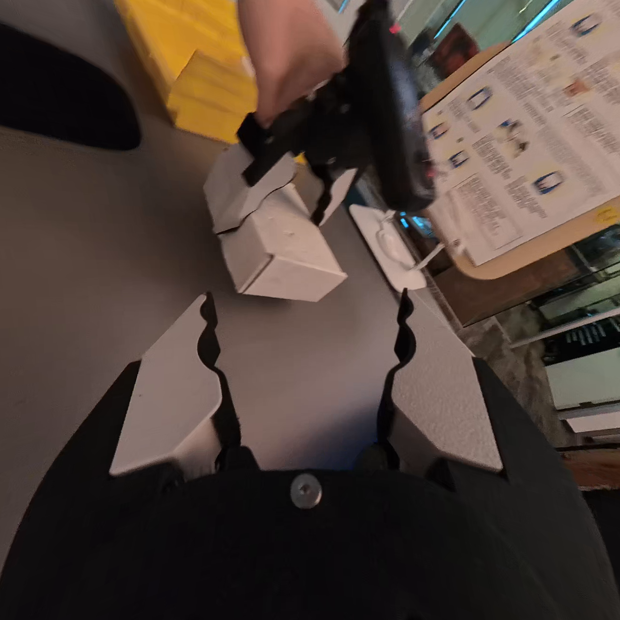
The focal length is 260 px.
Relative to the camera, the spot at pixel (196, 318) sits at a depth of 0.106 metres.
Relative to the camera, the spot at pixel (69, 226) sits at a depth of 0.218 metres.
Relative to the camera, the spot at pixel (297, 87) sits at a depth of 0.194 metres.
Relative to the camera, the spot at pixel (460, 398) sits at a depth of 0.073 metres.
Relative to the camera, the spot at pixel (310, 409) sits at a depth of 0.277 metres.
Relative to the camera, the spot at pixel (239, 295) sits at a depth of 0.289 metres.
